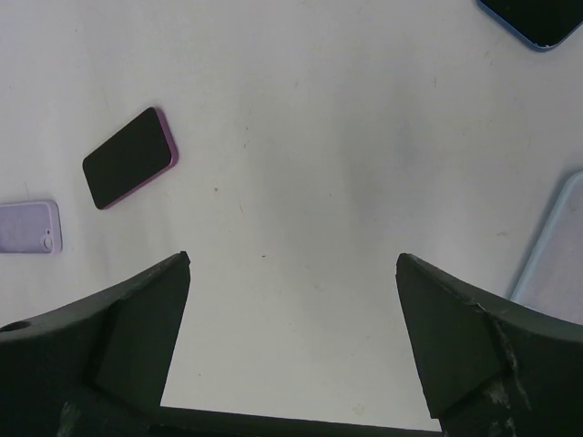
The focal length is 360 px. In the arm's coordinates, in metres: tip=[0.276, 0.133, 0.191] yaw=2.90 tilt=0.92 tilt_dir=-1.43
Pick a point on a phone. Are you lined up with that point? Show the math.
Phone: pixel (140, 152)
Going straight down, the gripper lands at: (386, 228)
Gap right in the image ≈ -0.276 m
Gap up in the image ≈ 0.081 m
Image right, in the arm's axes = (cos(yaw), sin(yaw)) = (cos(2.90), sin(2.90)) = (-0.971, 0.239)
Image up, in the arm's axes = (-sin(yaw), cos(yaw)) = (-0.239, -0.971)
Move = gap right × image right + gap up × image up = -0.276 × (-0.971, 0.239) + 0.081 × (-0.239, -0.971) = (0.249, -0.145) m
Goal = tip + move = (0.276, 0.133) + (0.249, -0.145) = (0.525, -0.012) m
Distance to move = √(0.249² + (-0.145)²) = 0.288 m
Lined up (within 0.02 m)? 0.288 ≥ 0.02, so no
